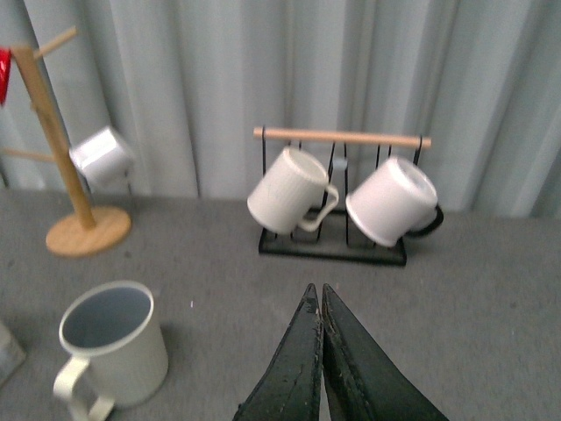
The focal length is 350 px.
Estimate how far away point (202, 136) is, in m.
0.632
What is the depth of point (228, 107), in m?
0.586
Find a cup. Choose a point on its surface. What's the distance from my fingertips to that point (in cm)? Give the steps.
Where the fingertips would meet: at (308, 293), depth ≈ 10.0 cm
Cup: at (294, 181), depth ≈ 45.2 cm
Ahead = object depth - fingertip depth = 45.2 - 10.0 = 35.2 cm
Right of the fingertips ≈ 1.0 cm
Down from the fingertips ≈ -6.5 cm
Total distance = sqrt(ahead^2 + right^2 + down^2) = sqrt(35.2^2 + 1.0^2 + (-6.5)^2) = 35.8 cm
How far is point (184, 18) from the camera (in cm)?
52.4
